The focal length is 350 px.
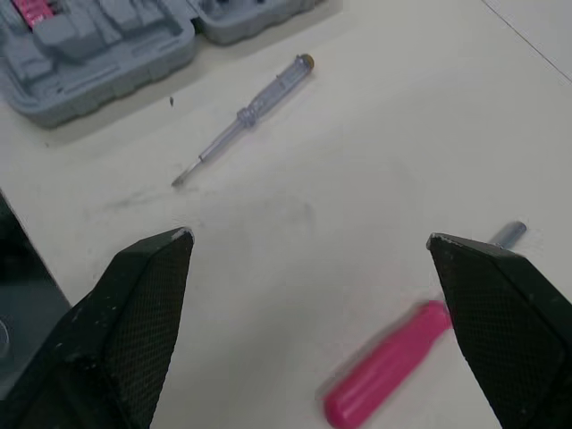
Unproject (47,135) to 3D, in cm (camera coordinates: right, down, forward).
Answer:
(-14.5, -4.9, 21.0)

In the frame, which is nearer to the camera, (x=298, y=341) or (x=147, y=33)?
(x=298, y=341)

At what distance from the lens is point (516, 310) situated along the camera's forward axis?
66mm

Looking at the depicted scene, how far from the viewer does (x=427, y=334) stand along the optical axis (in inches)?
7.29

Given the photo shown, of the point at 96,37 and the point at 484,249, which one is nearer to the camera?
the point at 484,249

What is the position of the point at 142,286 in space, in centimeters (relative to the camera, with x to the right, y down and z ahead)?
(-2.8, 1.3, 6.7)

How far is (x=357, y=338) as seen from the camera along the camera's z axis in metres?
0.196

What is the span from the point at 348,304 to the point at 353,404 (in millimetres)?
52

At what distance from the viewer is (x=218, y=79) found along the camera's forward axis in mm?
236

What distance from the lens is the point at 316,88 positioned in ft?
0.801

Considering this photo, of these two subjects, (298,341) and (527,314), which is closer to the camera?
(527,314)

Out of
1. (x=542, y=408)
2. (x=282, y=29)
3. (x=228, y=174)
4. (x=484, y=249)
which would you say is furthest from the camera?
(x=282, y=29)

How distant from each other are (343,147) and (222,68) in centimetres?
10.0

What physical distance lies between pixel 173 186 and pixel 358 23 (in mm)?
188

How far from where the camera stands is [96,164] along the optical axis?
20.9 cm

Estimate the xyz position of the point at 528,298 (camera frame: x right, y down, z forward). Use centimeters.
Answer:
(4.4, 1.5, 6.4)

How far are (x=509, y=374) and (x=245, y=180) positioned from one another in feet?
0.571

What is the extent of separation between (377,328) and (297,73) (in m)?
0.176

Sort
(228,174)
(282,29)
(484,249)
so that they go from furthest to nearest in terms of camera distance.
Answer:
(282,29), (228,174), (484,249)

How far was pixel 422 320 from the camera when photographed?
0.188 m

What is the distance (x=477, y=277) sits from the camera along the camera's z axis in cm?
7.8

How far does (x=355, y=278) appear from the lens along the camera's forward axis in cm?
20.6

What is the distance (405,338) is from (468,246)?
4.51 inches
